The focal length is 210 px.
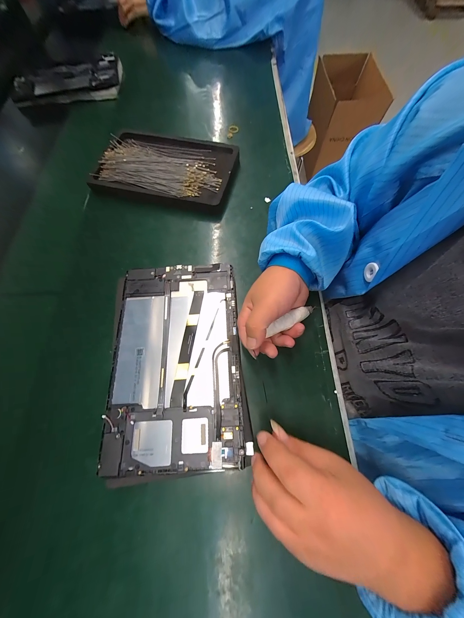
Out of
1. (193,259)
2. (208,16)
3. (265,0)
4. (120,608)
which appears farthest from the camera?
(208,16)

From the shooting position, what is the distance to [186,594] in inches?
7.83

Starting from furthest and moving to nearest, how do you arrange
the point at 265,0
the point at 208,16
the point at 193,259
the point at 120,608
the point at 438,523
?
the point at 208,16
the point at 265,0
the point at 193,259
the point at 120,608
the point at 438,523

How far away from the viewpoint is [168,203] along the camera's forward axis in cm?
36.5

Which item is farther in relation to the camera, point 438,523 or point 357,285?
point 357,285

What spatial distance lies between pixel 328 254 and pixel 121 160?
402mm

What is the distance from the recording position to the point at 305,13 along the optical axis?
1.729ft

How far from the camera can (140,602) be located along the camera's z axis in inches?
7.68

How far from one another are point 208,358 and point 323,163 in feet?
4.56

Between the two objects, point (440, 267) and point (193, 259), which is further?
point (193, 259)

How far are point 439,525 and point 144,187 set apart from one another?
0.52 m

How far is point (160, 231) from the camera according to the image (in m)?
0.35

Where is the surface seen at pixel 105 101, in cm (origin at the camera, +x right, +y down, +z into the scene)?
(-31.4, -51.6, 52.2)

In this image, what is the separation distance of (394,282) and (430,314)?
40mm

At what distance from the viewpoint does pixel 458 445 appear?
0.14 meters

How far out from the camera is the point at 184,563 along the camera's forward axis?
8.16 inches

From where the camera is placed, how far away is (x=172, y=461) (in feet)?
0.70

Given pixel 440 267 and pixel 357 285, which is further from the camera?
pixel 357 285

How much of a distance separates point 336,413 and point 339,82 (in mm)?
1579

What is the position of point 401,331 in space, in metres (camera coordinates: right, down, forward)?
(0.173, 0.023, 0.215)

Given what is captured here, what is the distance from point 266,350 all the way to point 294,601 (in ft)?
0.74

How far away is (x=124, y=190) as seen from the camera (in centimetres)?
36.7

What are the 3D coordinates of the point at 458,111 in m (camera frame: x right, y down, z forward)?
(0.158, -0.137, 0.147)
